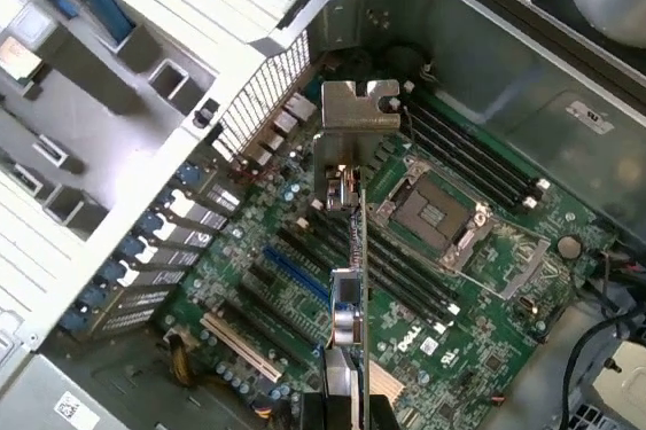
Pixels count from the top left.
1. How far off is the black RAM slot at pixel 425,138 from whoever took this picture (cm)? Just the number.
41.3
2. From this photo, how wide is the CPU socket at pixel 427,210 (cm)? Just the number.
5.9
